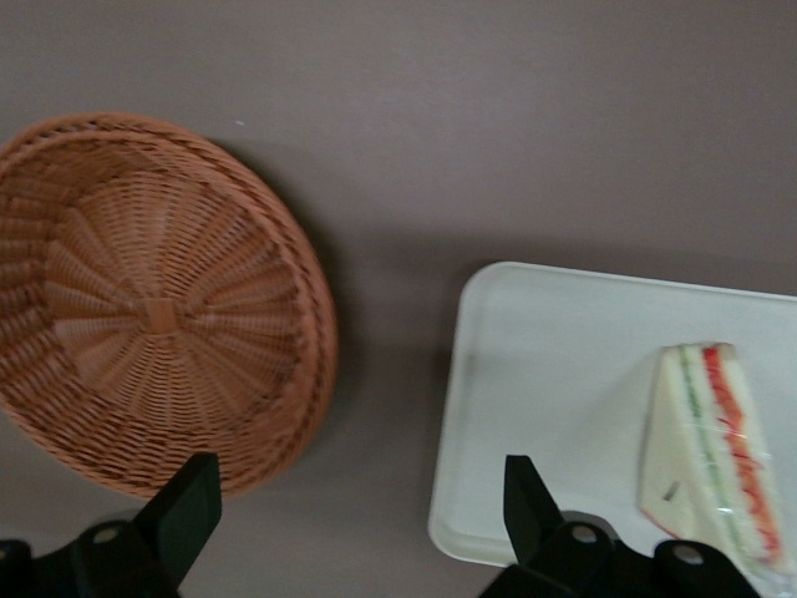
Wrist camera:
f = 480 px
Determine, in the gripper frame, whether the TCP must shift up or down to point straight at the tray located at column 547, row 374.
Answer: down
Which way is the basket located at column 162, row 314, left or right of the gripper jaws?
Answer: left
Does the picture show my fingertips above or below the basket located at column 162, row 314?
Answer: below
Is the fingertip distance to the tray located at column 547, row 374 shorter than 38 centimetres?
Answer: yep
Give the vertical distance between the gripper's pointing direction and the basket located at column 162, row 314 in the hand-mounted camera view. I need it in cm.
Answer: up: 0.8 centimetres
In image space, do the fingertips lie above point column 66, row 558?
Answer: yep
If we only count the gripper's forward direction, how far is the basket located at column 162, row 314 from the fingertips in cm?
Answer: 22.6 centimetres
